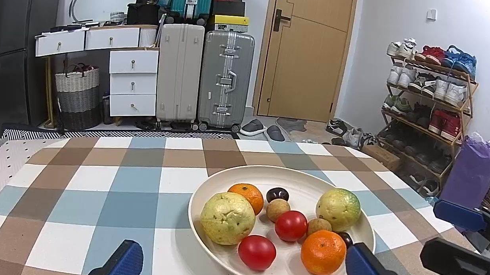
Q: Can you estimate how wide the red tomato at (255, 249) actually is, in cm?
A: 3.6 cm
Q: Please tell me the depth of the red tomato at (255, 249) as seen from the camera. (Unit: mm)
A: 217 mm
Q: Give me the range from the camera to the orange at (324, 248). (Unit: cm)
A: 21.8 cm
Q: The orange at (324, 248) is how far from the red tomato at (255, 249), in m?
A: 0.066 m
